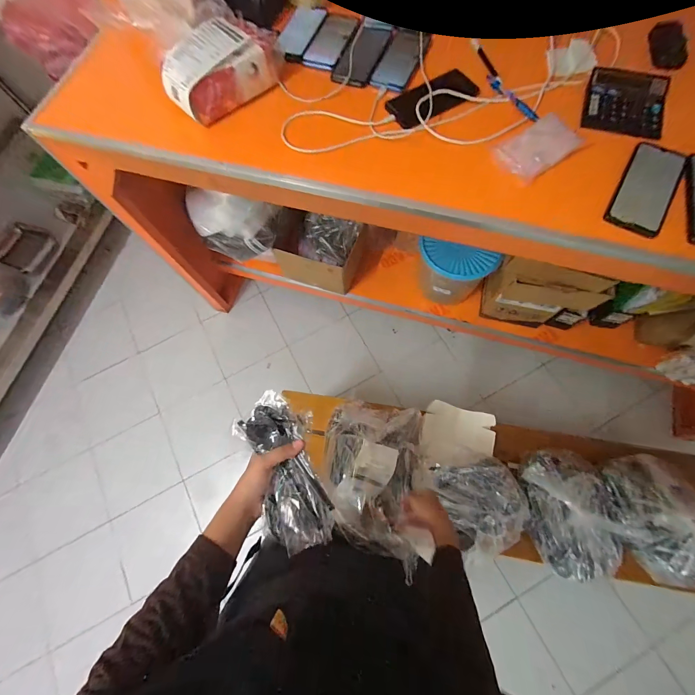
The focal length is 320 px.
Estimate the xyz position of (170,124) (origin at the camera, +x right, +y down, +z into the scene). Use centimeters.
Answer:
(-46.6, -58.7, 83.0)

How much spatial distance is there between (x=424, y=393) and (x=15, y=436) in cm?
179.0

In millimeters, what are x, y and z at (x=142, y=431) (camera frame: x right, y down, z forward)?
(-883, 361, 1358)

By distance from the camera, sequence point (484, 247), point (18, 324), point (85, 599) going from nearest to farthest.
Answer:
1. point (484, 247)
2. point (85, 599)
3. point (18, 324)

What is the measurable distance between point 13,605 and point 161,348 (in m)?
1.098

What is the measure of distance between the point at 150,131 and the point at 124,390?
43.74 inches

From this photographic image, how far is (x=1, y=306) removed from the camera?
1310 mm

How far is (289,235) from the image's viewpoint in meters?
1.151

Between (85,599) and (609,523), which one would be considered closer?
(609,523)

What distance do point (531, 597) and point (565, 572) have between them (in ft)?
1.966

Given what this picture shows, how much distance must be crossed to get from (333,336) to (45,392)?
1298 mm

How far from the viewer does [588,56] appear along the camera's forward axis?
60.6 centimetres

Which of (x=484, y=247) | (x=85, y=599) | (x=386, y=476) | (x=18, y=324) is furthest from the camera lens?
(x=18, y=324)

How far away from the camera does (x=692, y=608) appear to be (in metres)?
0.996

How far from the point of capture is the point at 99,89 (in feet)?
2.336

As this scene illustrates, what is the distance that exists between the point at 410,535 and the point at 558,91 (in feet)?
3.095

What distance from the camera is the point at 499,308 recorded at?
109.0cm

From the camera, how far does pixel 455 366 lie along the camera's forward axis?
1.407 m

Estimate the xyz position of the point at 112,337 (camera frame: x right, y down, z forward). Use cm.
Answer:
(-109.3, -4.7, 147.0)

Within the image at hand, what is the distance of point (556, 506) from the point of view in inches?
26.21

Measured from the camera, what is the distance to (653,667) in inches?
41.13

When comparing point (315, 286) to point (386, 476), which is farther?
point (315, 286)

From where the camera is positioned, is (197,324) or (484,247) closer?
(484,247)
